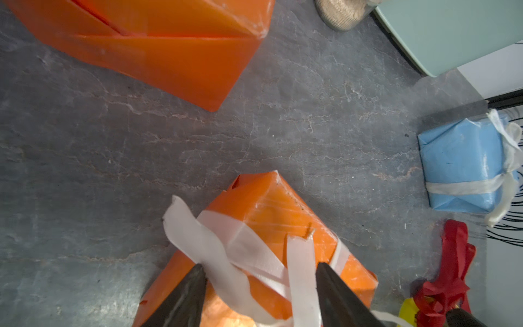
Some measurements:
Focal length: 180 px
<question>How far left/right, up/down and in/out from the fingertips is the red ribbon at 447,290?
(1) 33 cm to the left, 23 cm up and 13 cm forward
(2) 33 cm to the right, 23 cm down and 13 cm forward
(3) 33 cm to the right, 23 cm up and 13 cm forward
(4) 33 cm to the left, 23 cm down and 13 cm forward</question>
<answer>(2)</answer>
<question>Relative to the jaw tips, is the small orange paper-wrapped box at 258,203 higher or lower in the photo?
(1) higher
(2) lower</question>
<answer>(1)</answer>
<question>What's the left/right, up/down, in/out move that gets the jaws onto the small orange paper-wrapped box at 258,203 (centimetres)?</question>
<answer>0 cm to the left, 2 cm up and 3 cm forward</answer>
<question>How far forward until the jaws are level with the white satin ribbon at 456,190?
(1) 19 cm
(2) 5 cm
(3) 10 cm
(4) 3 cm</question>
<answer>(1)</answer>
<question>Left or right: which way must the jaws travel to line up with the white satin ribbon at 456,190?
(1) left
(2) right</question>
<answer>(2)</answer>
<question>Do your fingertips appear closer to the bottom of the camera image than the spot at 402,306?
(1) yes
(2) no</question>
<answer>(2)</answer>
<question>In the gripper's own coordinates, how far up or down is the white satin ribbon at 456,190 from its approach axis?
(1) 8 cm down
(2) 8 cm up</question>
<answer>(1)</answer>
